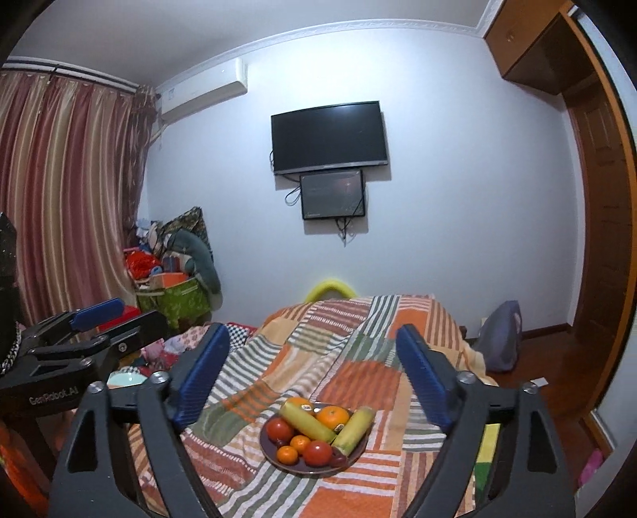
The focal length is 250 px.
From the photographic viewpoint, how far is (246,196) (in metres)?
1.656

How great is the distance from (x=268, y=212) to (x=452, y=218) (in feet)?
3.988

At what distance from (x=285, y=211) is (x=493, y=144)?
1535mm

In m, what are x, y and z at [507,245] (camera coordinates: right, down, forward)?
(1.334, -0.129, 1.277)

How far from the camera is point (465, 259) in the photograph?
1377 millimetres

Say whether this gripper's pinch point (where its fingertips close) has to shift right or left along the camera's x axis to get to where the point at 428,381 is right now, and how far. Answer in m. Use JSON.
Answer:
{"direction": "right", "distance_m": 0.042}

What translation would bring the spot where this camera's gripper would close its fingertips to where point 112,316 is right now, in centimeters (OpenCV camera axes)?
(-17.9, 1.0, 3.4)

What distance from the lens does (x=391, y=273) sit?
1.521 metres

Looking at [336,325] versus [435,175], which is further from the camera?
[435,175]

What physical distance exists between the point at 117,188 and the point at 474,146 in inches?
104.64

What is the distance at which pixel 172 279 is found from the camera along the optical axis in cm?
150.5

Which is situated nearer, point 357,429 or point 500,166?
point 357,429

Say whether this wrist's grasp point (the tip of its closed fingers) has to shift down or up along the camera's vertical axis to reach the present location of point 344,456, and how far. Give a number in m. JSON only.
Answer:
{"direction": "down", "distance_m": 0.261}

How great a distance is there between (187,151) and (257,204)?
836 mm

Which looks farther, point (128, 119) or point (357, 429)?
point (128, 119)

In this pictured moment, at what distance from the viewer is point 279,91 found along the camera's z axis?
1.447 metres

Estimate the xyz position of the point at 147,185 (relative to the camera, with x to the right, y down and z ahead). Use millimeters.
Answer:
(-1549, -740, 1869)

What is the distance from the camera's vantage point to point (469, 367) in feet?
1.822

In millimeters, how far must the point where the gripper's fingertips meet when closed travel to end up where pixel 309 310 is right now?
736

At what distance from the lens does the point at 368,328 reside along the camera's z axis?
0.746m

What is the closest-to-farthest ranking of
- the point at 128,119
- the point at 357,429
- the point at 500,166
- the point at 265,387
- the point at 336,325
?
1. the point at 357,429
2. the point at 265,387
3. the point at 336,325
4. the point at 500,166
5. the point at 128,119

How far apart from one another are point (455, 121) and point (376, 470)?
70.25 inches

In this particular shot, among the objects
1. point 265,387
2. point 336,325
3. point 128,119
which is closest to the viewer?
point 265,387

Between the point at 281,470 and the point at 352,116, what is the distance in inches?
64.94

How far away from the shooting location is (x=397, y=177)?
139.7cm

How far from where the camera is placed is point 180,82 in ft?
4.859

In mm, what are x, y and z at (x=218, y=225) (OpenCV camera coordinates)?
(-700, -293, 1749)
